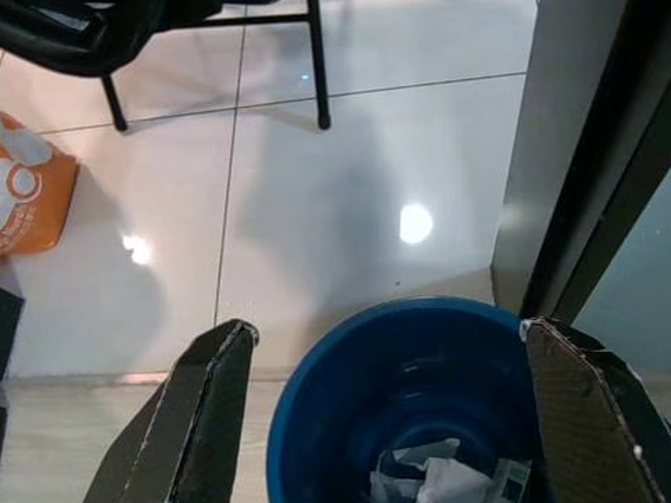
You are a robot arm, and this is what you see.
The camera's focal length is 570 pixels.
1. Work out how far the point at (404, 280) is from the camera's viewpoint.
85.8 cm.
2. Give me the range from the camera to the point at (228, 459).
8.7 cm.
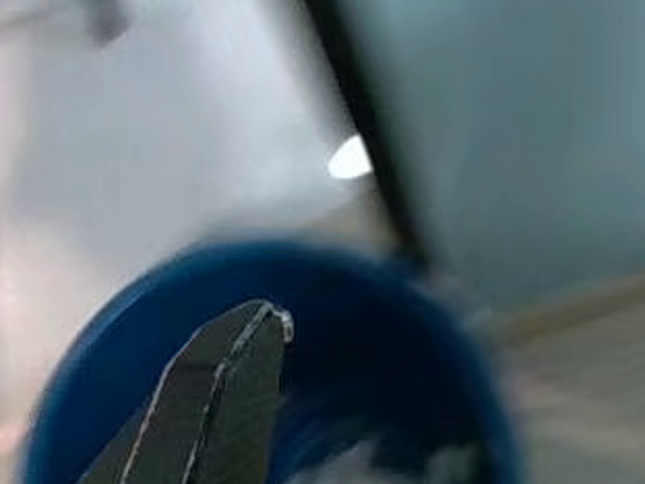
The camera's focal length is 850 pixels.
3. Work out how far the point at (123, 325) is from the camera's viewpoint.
54.6 cm.
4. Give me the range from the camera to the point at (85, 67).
96.0 cm.
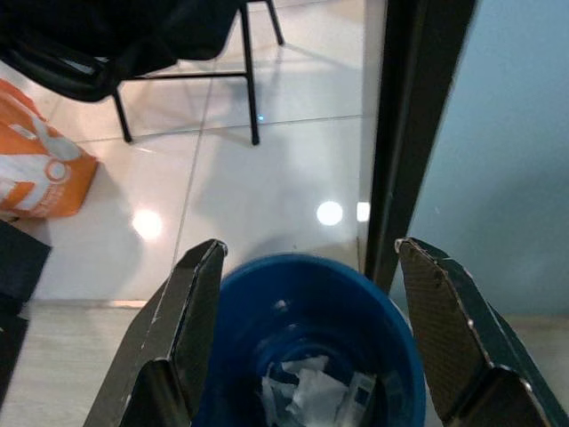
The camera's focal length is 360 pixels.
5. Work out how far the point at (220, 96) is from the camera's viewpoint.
108.6 cm.
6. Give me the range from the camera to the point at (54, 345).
79.9 cm.
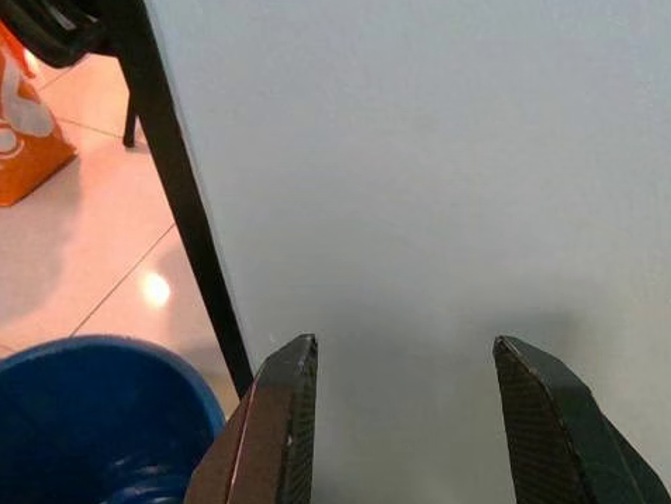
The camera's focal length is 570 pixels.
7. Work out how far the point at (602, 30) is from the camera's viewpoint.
15.8 cm.
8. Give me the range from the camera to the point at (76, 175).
116.1 cm.
